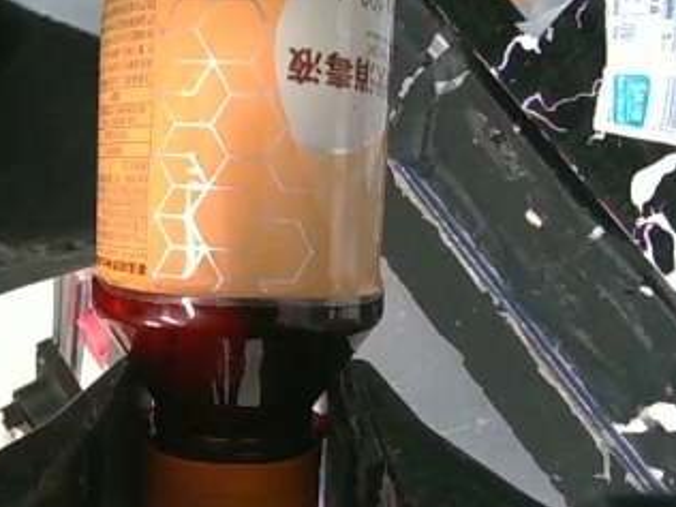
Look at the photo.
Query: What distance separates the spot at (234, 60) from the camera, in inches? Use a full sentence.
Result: The camera sees the spot at (234, 60) at a depth of 4.2 in.
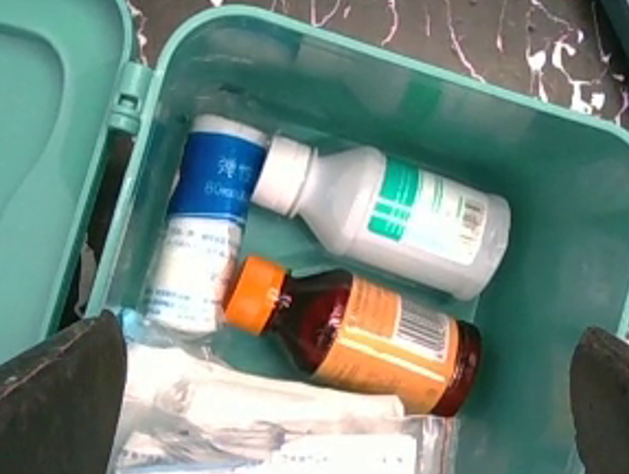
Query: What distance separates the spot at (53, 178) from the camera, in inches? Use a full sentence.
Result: The camera sees the spot at (53, 178) at a depth of 10.1 in.
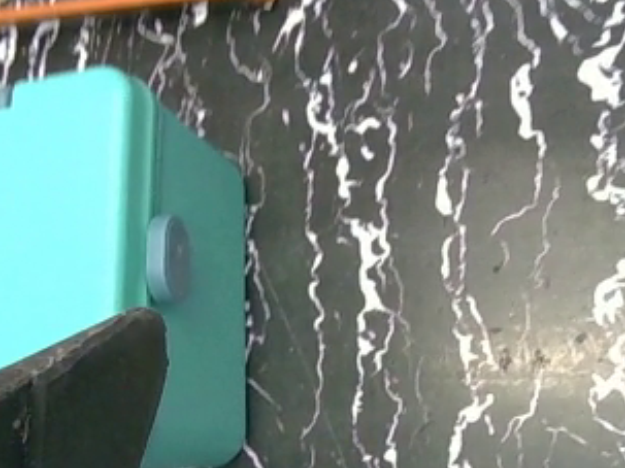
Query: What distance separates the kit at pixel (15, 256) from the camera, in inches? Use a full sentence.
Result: The camera sees the kit at pixel (15, 256) at a depth of 17.2 in.
